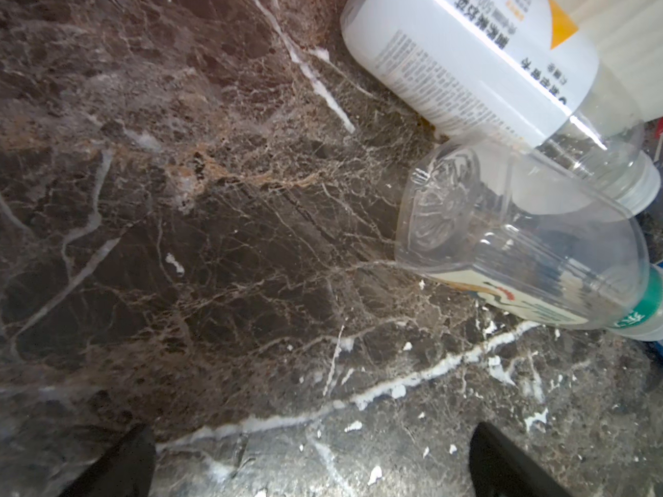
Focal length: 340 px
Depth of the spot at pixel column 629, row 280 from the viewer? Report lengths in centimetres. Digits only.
16.2

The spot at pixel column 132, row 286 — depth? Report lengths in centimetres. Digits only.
13.1

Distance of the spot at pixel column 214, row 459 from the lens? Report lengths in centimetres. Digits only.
13.5

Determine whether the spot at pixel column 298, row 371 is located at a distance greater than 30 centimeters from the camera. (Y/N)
N

